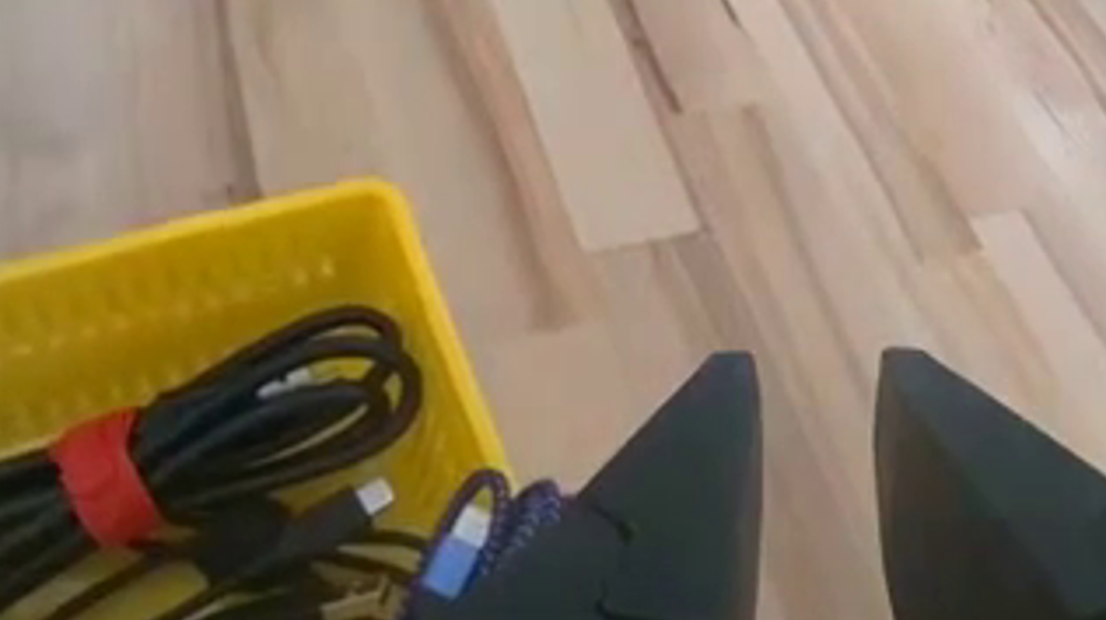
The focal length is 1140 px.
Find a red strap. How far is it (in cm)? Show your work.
Location: (103, 478)
Edges: (90, 423), (122, 544)
Size in the image = sqrt((122 - 90)^2 + (544 - 423)^2) = 125 px
True size ≈ 2.8 cm
Distance = focal length * true size / size in the image = 1140 * 2.8 / 125 = 25.5 cm
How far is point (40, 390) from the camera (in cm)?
27.2
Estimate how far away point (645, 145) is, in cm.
40.2
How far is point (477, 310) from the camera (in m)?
0.348
